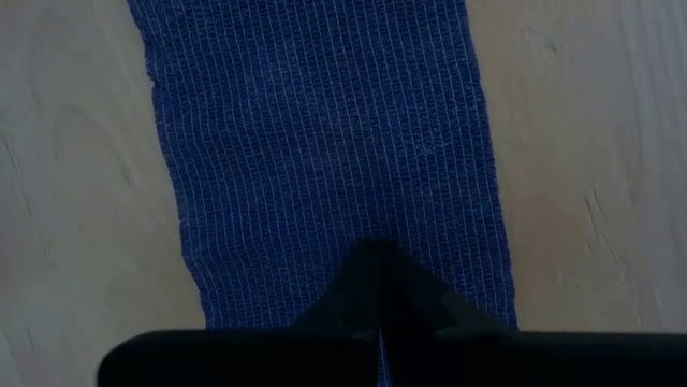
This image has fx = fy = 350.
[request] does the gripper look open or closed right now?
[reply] it looks closed, or nearly so, with the dark fingers close together in the middle.
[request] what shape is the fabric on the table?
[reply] a long, roughly rectangular strip
[request] How far must the end effector move forward until its tips are level with the flat strip seen at <323, 141>?
[reply] 6 mm
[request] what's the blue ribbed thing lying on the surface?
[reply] it looks like a strip of stretchy knitted fabric, maybe a bandage.
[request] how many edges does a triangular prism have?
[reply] a triangular prism has nine edges.
[request] How far should you strafe to line up with the flat strip seen at <323, 141>?
[reply] Left 18 mm
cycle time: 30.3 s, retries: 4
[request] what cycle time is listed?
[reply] 30.3 s
